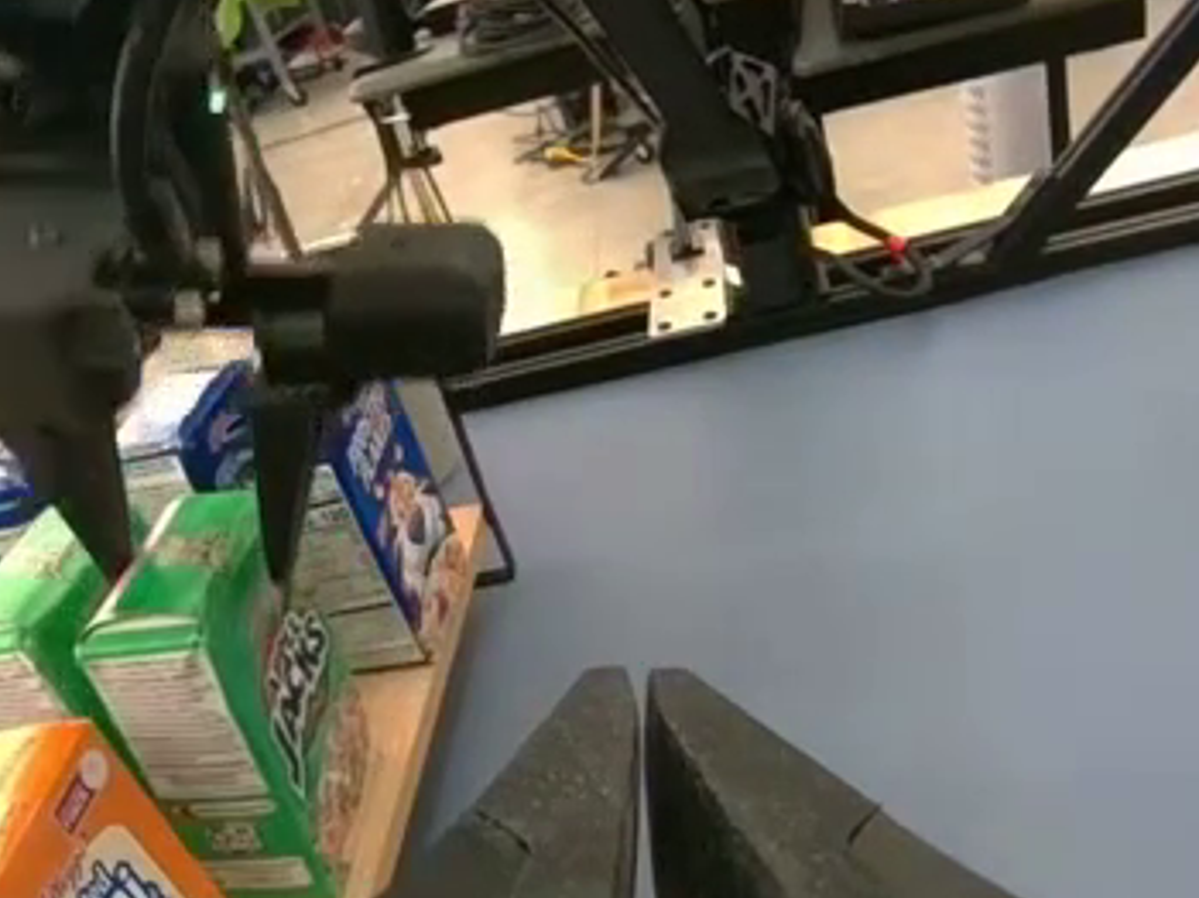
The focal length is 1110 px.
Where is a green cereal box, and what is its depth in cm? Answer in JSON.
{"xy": [210, 663], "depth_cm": 31.4}
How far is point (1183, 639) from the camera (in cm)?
40.6
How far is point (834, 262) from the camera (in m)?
0.691
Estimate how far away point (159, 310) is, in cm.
23.7
